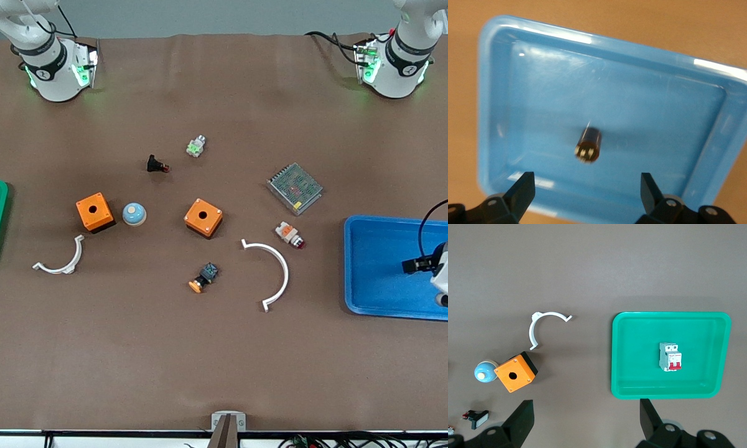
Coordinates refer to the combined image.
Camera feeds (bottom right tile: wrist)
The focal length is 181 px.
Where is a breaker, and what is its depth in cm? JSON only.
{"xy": [670, 356], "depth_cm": 47.3}
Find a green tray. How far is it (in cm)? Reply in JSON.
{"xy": [635, 354], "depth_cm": 53.9}
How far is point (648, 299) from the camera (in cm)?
50.0
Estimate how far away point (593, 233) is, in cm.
45.7
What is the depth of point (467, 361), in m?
0.530
